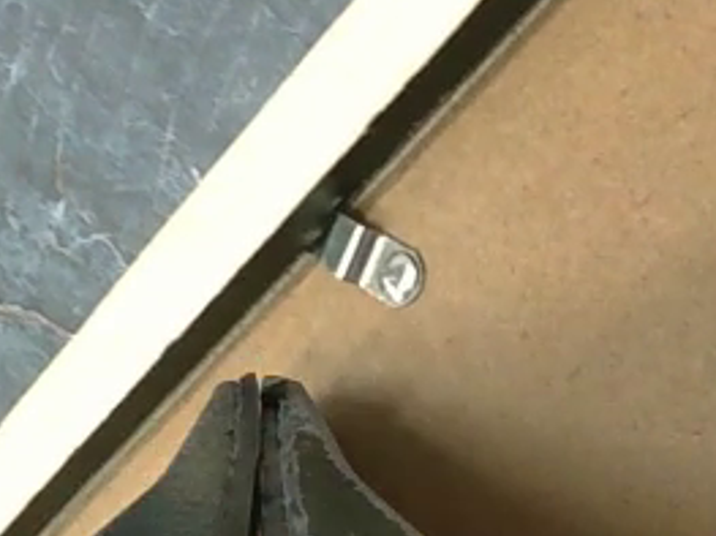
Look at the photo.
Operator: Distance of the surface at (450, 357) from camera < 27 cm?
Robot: yes
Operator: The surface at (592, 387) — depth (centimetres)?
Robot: 12.7 cm
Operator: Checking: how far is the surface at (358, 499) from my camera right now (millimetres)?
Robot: 101 mm
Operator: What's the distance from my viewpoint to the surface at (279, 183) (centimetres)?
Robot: 15.0 cm
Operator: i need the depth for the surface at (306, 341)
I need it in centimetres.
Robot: 15.5 cm
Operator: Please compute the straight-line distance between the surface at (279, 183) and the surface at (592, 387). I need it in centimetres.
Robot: 4.8 cm
